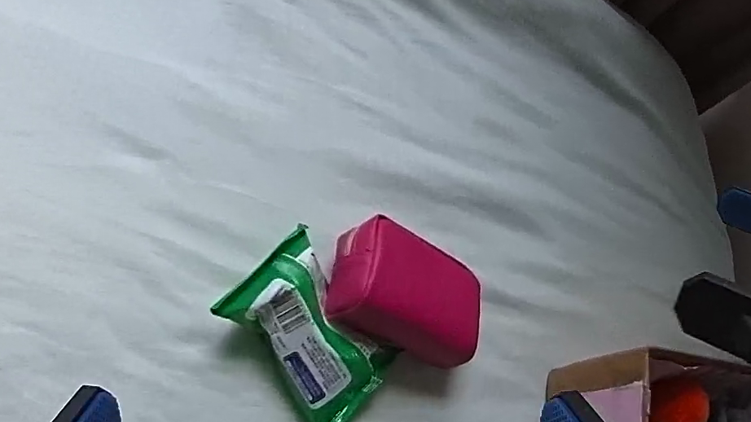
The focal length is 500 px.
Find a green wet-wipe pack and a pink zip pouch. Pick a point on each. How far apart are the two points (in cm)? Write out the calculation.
Green wet-wipe pack: pixel (329, 371), depth ~ 27.2 cm
Pink zip pouch: pixel (397, 290), depth ~ 28.0 cm
Offset across the image ~ 5.8 cm
Depth offset = 28.0 - 27.2 = 0.8 cm
Distance = sqrt(offset across the image**2 + depth offset**2) = sqrt(5.8**2 + 0.8**2) = 5.9 cm
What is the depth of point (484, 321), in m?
0.360
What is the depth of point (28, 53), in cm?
28.2
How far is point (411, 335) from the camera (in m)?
0.289
